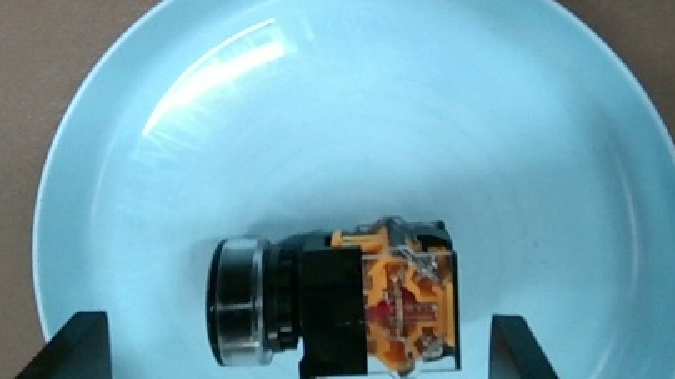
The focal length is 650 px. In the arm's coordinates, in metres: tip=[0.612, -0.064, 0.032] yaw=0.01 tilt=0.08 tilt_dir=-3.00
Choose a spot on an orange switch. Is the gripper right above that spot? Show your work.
Orange switch: at (335, 303)
Going straight down, the gripper lands at: (301, 344)
Gap right in the image ≈ 0.009 m
Gap up in the image ≈ 0.011 m
Image right, in the arm's axes = (cos(yaw), sin(yaw)) = (cos(0.01), sin(0.01)) = (1.000, 0.010)
Image up, in the arm's axes = (-sin(yaw), cos(yaw)) = (-0.010, 1.000)
Move = gap right * image right + gap up * image up = 0.009 * (1.000, 0.010) + 0.011 * (-0.010, 1.000) = (0.009, 0.011) m
Goal = tip + move = (0.612, -0.064) + (0.009, 0.011) = (0.621, -0.053) m
Distance to move = sqrt(0.009^2 + 0.011^2) = 0.014 m
Lined up (within 0.02 m)? 0.014 < 0.02, so yes
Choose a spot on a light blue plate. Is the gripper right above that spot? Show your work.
Light blue plate: at (352, 65)
Going straight down, the gripper lands at: (301, 344)
Gap right in the image ≈ 0.014 m
Gap up in the image ≈ 0.072 m
Image right, in the arm's axes = (cos(yaw), sin(yaw)) = (cos(0.01), sin(0.01)) = (1.000, 0.010)
Image up, in the arm's axes = (-sin(yaw), cos(yaw)) = (-0.010, 1.000)
Move = gap right * image right + gap up * image up = 0.014 * (1.000, 0.010) + 0.072 * (-0.010, 1.000) = (0.013, 0.072) m
Goal = tip + move = (0.612, -0.064) + (0.013, 0.072) = (0.625, 0.008) m
Distance to move = sqrt(0.013^2 + 0.072^2) = 0.073 m
Lined up (within 0.02 m)? 0.073 >= 0.02, so no
